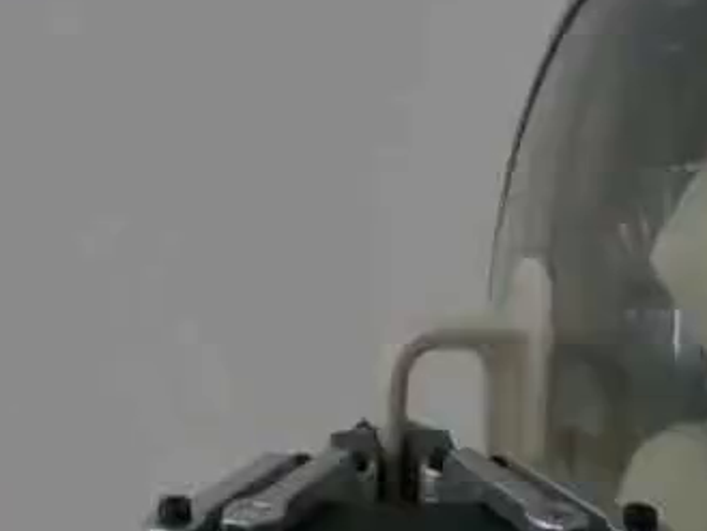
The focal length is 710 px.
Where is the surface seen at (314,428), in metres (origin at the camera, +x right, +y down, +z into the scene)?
(-0.029, 0.121, 0.528)

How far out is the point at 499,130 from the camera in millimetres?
534

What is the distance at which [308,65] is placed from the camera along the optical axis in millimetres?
526

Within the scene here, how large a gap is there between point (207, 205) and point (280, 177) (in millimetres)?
57

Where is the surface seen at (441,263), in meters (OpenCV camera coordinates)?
(0.066, -0.002, 0.530)

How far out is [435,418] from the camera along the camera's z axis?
531 mm

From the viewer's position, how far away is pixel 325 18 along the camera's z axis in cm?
52.7

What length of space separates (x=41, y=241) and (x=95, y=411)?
0.423ft

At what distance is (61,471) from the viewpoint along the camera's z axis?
51.0cm

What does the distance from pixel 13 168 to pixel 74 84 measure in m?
0.075

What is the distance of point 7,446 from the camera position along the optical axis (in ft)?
1.662

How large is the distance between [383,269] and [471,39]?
186 mm

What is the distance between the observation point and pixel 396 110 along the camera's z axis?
0.530 metres

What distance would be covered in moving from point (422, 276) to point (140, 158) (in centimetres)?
22.4

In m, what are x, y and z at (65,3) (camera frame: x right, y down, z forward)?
(-0.210, -0.192, 0.513)

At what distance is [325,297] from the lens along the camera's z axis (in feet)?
1.726

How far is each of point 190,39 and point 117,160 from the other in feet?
0.340

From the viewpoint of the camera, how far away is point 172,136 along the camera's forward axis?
519 millimetres
